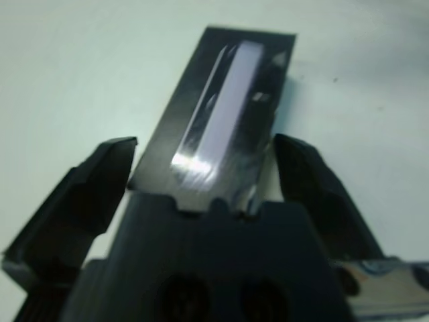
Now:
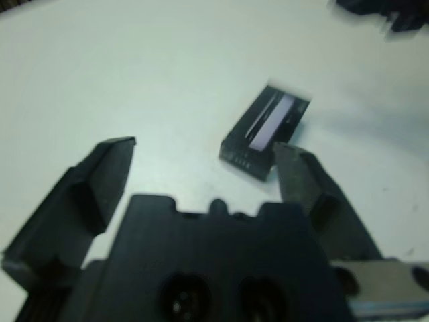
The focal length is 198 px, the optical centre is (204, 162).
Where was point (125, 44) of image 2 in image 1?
out of view
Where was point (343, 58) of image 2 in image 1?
out of view
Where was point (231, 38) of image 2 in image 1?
out of view
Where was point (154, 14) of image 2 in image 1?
out of view
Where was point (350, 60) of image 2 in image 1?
out of view
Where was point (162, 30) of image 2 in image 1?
out of view
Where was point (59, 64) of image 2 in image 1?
out of view
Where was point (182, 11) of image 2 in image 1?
out of view
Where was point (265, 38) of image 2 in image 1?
out of view
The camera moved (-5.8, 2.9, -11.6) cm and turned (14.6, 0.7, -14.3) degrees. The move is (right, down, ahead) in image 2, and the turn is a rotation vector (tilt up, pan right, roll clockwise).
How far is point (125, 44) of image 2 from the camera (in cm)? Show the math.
Same point in image 1: out of view, so can't triangulate
Depth by eye ~ 33.8 cm
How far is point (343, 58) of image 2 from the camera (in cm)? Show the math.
Same point in image 1: out of view, so can't triangulate
Depth by eye ~ 35.4 cm
